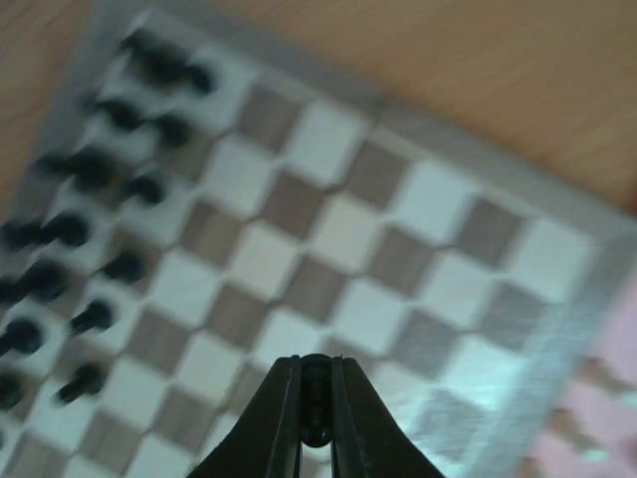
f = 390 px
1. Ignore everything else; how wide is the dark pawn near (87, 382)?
13 millimeters
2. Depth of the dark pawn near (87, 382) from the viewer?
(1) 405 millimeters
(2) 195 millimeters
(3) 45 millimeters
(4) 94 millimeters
2
